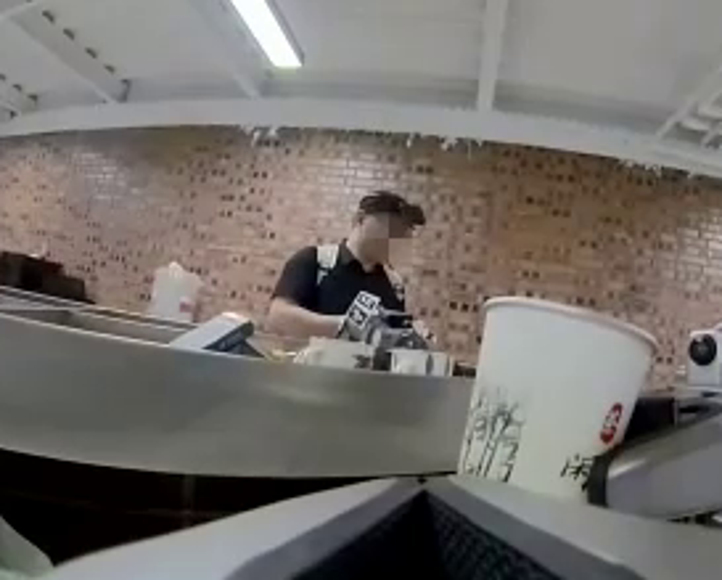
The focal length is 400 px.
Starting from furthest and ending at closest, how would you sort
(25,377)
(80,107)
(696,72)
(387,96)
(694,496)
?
(80,107) > (387,96) > (696,72) > (25,377) > (694,496)

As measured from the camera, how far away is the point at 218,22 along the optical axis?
6.793ft

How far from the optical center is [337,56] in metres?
2.409

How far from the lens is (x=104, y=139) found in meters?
2.904

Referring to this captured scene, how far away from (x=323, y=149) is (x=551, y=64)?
60.29 inches

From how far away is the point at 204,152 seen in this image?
106.29 inches

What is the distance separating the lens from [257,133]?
2.657 meters

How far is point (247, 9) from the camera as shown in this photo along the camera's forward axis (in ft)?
5.161

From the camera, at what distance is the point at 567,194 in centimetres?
227.2

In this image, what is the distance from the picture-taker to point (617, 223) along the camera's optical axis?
2.186m

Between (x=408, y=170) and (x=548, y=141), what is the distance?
0.934 metres

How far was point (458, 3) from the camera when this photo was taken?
1.772 metres

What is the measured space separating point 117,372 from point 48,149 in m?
4.091

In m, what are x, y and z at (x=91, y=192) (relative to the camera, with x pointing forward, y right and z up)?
(2.826, -2.144, 0.765)

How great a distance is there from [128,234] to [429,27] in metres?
2.431

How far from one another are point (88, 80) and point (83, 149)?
0.577 metres

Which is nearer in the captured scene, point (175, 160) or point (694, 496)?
point (694, 496)

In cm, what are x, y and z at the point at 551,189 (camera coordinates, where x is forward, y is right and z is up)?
(229.6, 118.9, 63.6)

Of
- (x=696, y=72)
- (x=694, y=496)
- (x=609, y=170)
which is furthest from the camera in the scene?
(x=609, y=170)

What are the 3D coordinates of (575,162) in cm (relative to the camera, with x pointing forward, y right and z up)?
(229.1, 137.1, 82.5)

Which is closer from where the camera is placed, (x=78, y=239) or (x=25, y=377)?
(x=25, y=377)

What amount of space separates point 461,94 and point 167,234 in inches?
87.51

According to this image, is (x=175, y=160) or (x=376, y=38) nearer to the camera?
(x=376, y=38)
